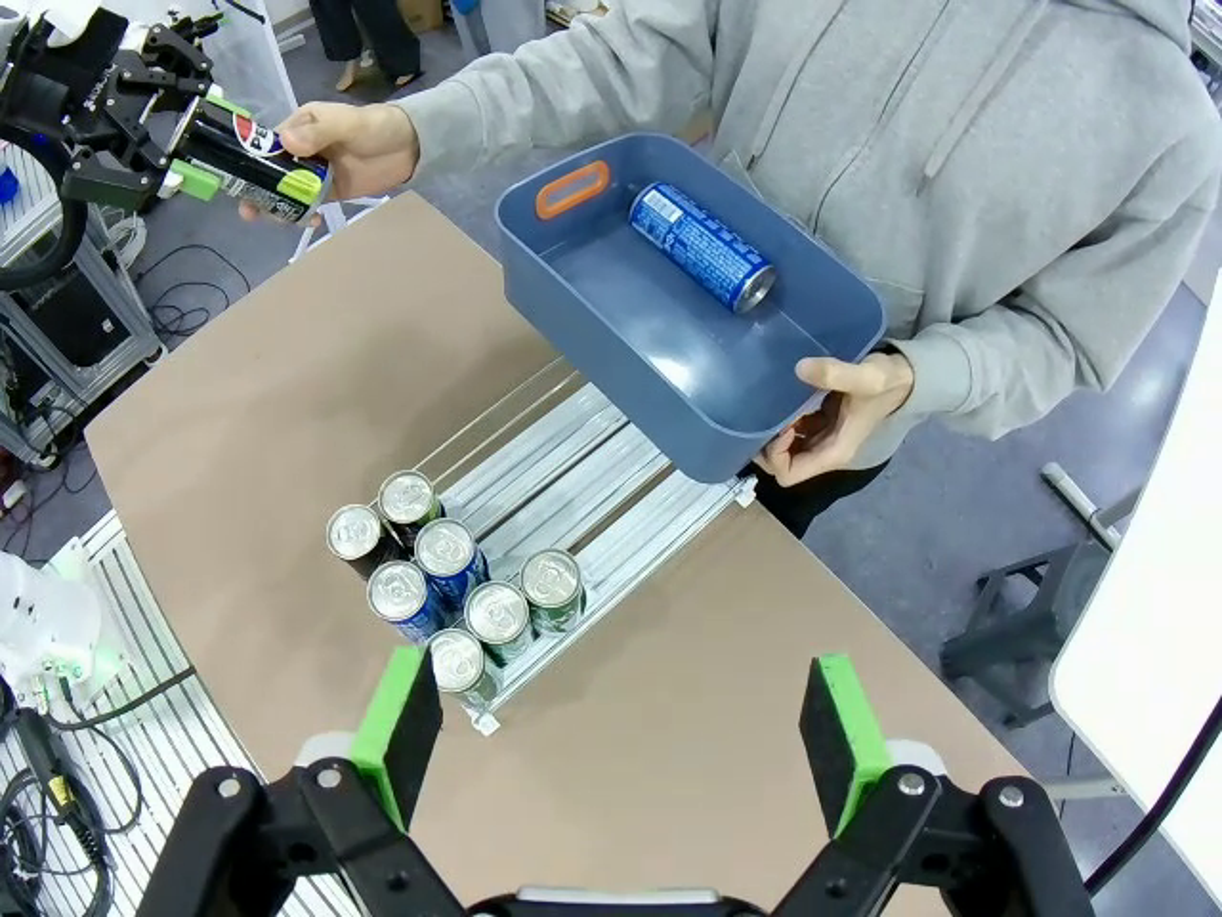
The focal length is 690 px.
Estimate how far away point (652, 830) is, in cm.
60.2
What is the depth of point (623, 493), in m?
0.736
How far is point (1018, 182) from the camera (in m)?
0.413
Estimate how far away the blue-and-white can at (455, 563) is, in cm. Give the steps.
Physical size ≈ 4.8 cm
Edges: (431, 578), (480, 549)
Size in pixels = √((480 − 431)² + (578 − 549)²) = 57 px
Distance from the camera = focal length × physical size / size in pixels = 690 × 4.8 / 57 = 58.1 cm
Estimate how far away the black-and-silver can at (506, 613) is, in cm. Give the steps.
Physical size ≈ 4.7 cm
Edges: (480, 636), (523, 599)
Size in pixels = √((523 − 480)² + (636 − 599)²) = 57 px
Distance from the camera = focal length × physical size / size in pixels = 690 × 4.7 / 57 = 56.9 cm
